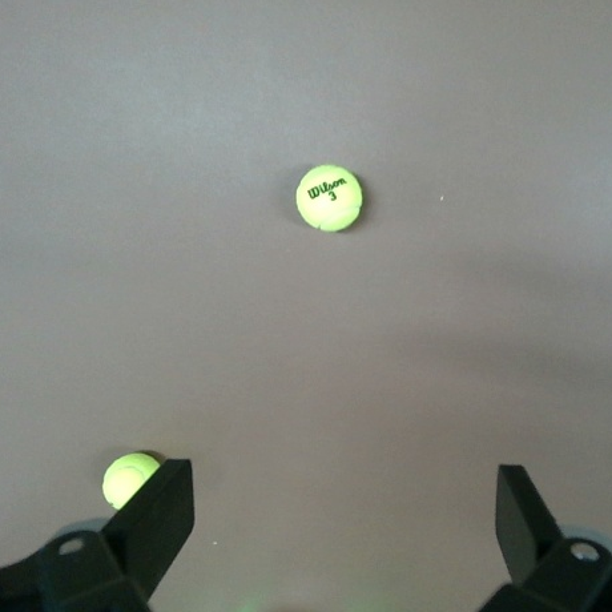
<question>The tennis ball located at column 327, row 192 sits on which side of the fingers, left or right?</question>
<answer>left</answer>
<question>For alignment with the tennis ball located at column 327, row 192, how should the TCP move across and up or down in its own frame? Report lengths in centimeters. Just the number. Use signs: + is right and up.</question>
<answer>-4.1, 13.7</answer>
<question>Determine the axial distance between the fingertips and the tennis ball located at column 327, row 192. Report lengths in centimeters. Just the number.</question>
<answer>36.8</answer>
